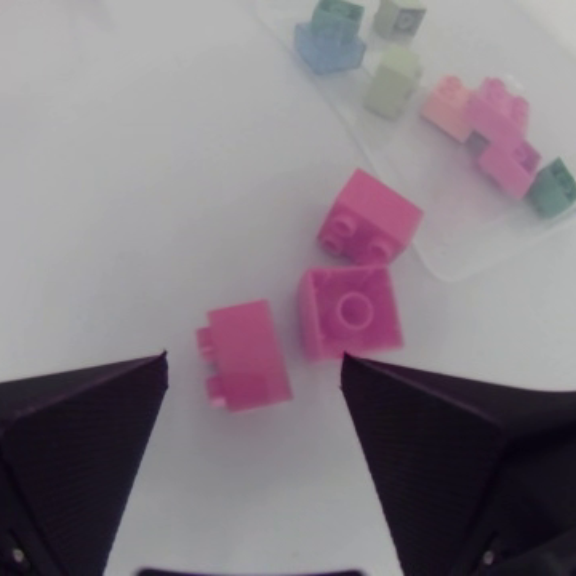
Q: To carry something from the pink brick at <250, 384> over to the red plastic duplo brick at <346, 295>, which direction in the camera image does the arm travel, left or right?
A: Right.
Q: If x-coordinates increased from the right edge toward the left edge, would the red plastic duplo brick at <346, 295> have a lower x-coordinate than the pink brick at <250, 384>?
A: Yes.
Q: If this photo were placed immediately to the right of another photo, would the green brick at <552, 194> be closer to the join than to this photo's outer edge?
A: No.
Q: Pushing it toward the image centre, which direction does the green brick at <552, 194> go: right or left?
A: Left.
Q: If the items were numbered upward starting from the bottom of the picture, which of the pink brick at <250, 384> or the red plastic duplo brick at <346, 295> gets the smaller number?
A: The pink brick.
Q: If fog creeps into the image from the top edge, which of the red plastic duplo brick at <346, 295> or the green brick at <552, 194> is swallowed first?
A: The green brick.
